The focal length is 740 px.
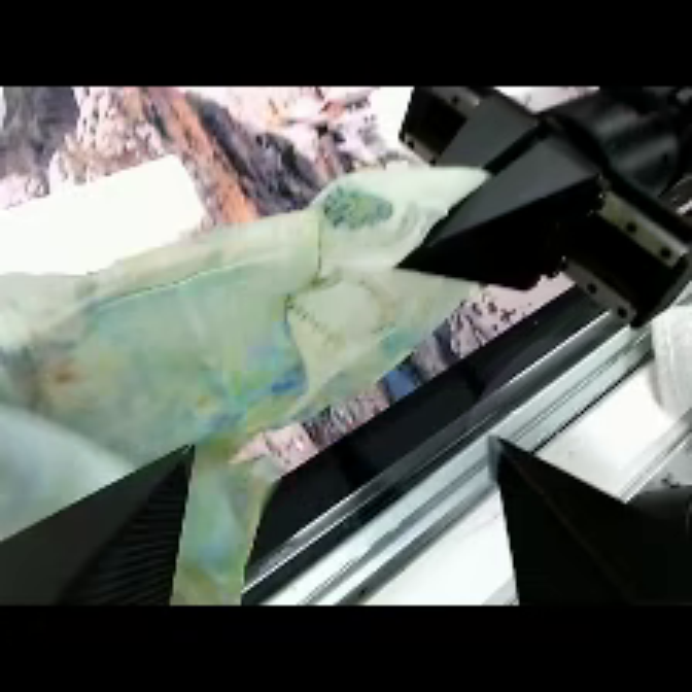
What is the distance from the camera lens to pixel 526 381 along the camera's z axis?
25.91 inches

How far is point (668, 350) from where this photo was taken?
72.0 centimetres

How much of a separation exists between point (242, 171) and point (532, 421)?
0.325m

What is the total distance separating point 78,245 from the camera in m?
0.520

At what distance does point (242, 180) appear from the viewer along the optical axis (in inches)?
23.19

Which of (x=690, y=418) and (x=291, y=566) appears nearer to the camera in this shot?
(x=291, y=566)

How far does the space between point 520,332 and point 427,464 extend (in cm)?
16.0

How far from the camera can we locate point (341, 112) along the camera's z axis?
25.49 inches

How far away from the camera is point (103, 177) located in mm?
542

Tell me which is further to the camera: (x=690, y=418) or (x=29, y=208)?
(x=690, y=418)

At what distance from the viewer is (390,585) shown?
0.543m

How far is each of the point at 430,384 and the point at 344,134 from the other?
0.751 ft

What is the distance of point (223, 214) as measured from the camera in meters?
0.575

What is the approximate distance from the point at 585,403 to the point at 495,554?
7.03 inches

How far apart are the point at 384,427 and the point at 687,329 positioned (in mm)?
354

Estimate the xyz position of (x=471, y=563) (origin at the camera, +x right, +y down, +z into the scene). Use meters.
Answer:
(0.116, 0.160, 0.577)

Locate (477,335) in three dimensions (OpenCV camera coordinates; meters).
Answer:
(0.133, -0.020, 0.640)

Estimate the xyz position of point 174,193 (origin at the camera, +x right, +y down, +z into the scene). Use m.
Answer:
(-0.112, -0.125, 0.562)

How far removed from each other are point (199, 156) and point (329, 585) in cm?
33.9

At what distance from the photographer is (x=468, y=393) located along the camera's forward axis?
0.623 metres
